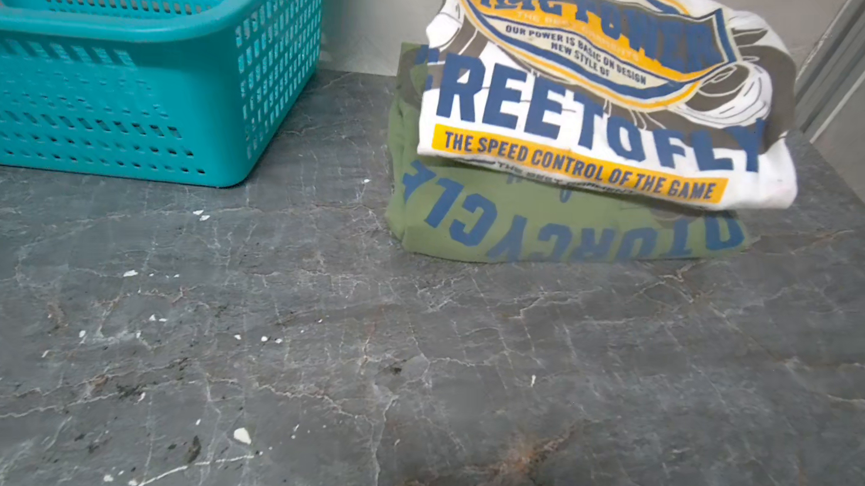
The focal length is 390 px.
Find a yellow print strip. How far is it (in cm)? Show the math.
Pixel: (527, 155)
Edges: (433, 139), (723, 194)
Size in the image = sqrt((723 - 433)^2 + (194 - 139)^2) = 295 px
Real size: about 15.2 cm
Distance = focal length * real size / size in the image = 390 * 15.2 / 295 = 20.1 cm
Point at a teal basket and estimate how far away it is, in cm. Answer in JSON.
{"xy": [112, 58], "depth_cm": 19.3}
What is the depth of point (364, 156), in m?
0.296
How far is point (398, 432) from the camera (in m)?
0.173
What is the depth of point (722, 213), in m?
0.227
